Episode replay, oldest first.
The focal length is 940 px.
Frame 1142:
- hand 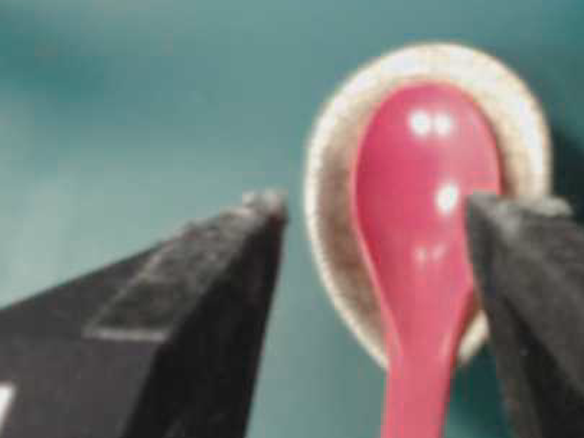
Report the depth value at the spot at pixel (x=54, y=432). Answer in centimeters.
Approximately 7.6 centimeters.
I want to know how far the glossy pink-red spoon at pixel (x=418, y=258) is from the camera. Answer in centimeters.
Approximately 24.3 centimeters.
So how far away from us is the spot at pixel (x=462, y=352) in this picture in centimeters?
Approximately 22.7 centimeters.
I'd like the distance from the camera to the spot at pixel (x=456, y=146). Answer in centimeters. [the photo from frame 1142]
Approximately 24.5 centimeters.
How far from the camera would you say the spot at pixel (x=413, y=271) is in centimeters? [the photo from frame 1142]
Approximately 24.2 centimeters.
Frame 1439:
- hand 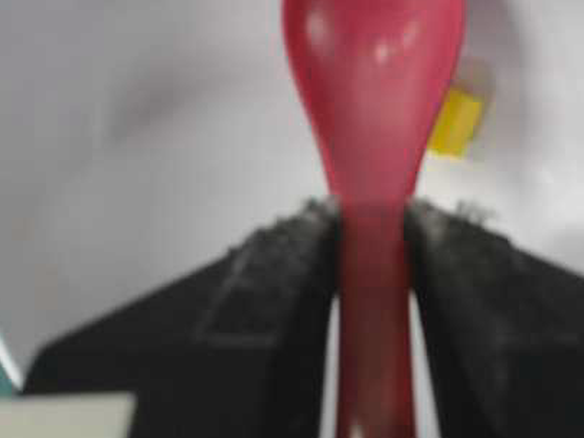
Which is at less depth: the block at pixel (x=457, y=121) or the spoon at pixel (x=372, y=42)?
The spoon.
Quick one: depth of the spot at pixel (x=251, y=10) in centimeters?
Approximately 22.3 centimeters.
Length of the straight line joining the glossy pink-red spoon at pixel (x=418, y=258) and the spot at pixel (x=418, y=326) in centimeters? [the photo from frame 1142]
Approximately 2.0 centimeters.
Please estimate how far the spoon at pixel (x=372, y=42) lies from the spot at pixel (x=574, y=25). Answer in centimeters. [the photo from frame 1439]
Approximately 4.9 centimeters.
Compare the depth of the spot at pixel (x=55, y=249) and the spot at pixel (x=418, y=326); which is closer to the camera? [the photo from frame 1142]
The spot at pixel (x=418, y=326).
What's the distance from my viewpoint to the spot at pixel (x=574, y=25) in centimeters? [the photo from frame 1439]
Approximately 20.0 centimeters.
